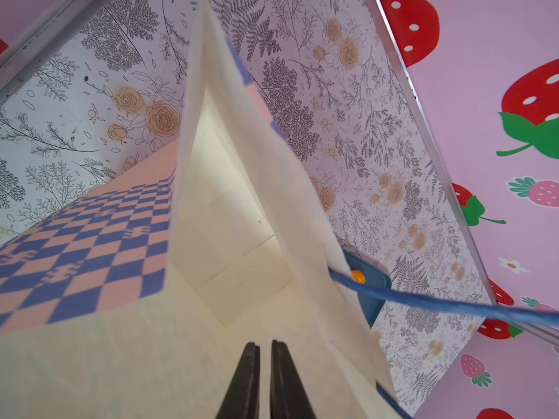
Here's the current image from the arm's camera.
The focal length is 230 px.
Where along the depth axis is the spot at column 426, row 136, counting from the camera?
488mm.
How far back from the lens is the spot at column 529, row 280?
602mm.
How far from the camera would you say the spot at column 147, row 90 is?
284mm.
Estimate how far the spot at column 175, row 32 lies from the spot at column 426, row 136 in the physical scene.
470mm.
How long would a straight line from the spot at column 529, row 280 to the spot at column 420, row 342 be?
296mm.
Between the spot at column 175, row 32 and the spot at column 420, row 342, which is nearer the lens?
The spot at column 175, row 32.
What's the 3D distance the spot at column 147, row 90 to the spot at column 236, row 20?
142mm.
the depth at the spot at column 241, row 391?
65mm.
